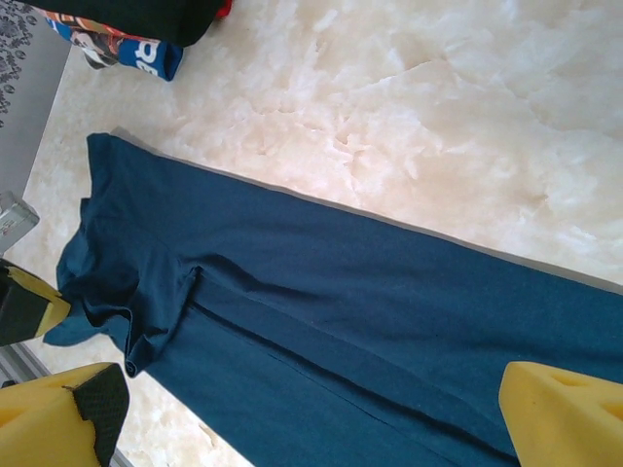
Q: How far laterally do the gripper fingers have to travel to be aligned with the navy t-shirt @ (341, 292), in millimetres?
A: 23 mm to the right.
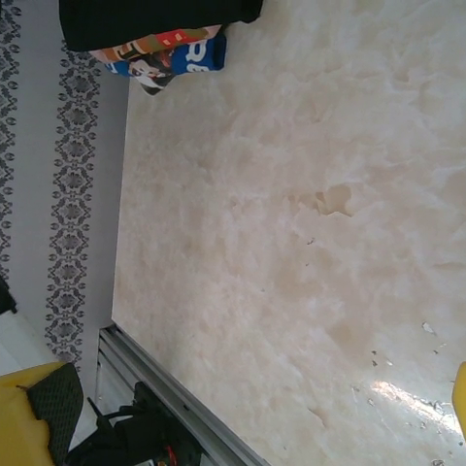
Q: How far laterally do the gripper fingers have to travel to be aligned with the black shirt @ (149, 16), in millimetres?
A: 123 mm to the left.
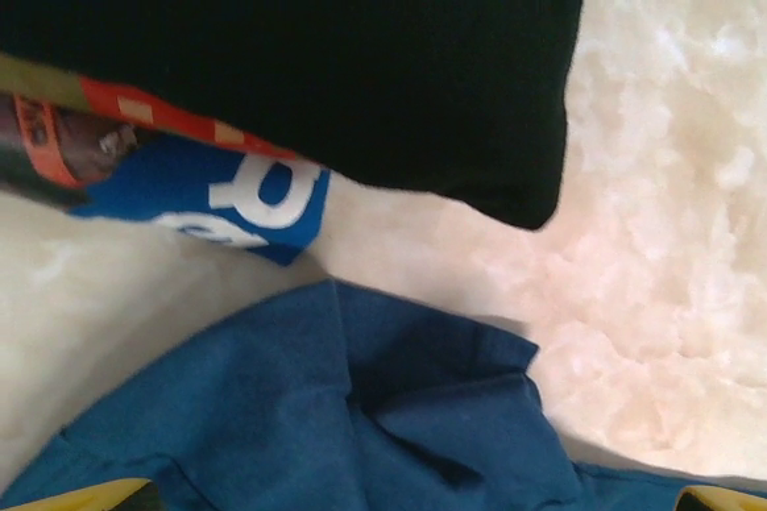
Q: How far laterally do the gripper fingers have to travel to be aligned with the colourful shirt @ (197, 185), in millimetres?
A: 61 mm to the left.
